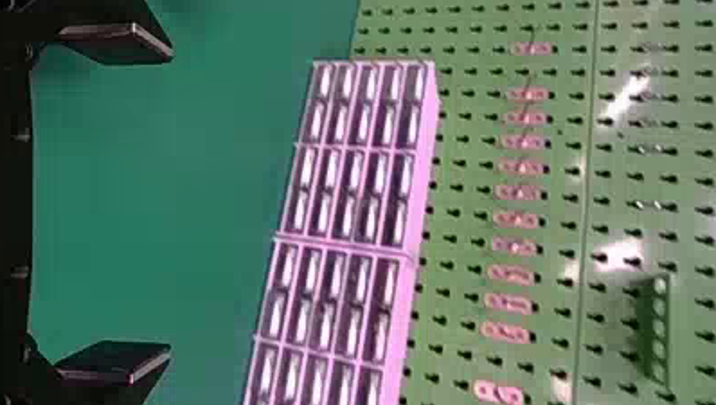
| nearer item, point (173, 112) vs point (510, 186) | point (173, 112) |
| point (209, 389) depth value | 52 cm |
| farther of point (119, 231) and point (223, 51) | point (223, 51) |
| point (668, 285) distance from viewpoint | 56 cm |
